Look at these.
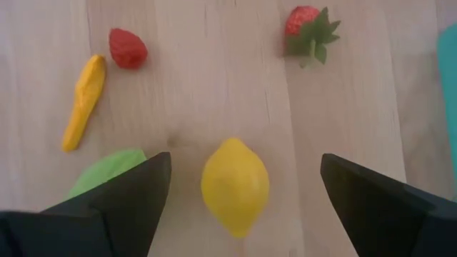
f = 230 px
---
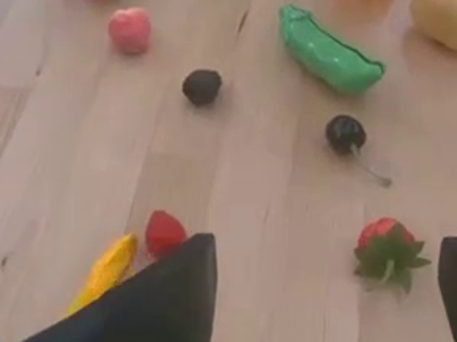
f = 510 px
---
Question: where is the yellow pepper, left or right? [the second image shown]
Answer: left

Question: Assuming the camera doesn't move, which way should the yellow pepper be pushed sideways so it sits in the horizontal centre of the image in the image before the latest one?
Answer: right

